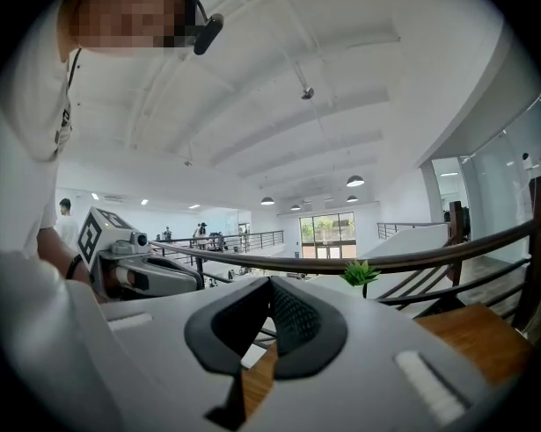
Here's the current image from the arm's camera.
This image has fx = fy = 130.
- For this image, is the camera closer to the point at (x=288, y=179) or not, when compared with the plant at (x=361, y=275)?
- no
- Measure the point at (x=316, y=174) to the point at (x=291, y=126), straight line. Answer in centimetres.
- 273.4cm
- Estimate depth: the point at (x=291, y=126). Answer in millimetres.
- 3053mm
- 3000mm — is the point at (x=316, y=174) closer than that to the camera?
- no
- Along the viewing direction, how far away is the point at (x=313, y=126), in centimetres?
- 312.7cm
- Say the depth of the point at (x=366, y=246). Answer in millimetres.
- 5598mm
